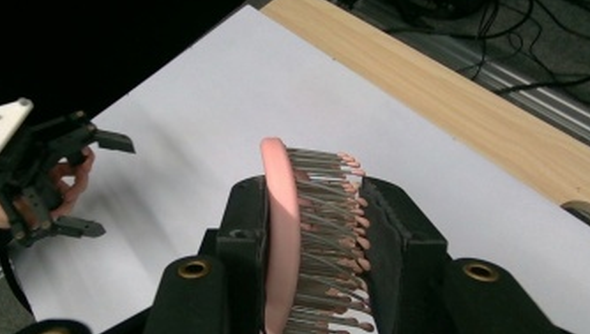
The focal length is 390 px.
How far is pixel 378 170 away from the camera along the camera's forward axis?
445mm

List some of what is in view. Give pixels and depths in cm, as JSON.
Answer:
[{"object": "brush", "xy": [281, 232], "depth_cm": 9.0}]

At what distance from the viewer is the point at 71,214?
1.613 ft

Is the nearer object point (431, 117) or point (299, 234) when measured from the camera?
point (299, 234)

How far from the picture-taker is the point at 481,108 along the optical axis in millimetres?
484

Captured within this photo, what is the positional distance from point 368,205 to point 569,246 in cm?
37.1

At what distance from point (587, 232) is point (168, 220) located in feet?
1.448

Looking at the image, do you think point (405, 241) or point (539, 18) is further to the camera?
point (539, 18)

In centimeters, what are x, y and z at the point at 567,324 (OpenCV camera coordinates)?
(23.9, 13.8, 34.3)

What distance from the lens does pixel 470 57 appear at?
1.362 m

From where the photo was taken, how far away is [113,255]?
452 millimetres

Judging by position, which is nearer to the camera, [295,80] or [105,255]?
[105,255]

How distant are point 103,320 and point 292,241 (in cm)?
42.0

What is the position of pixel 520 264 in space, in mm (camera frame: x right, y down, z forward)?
(214, 93, 373)

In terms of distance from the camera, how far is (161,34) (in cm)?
78.6

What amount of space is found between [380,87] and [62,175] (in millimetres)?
411

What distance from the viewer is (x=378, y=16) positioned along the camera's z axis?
5.046 ft

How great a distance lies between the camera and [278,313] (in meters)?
0.091
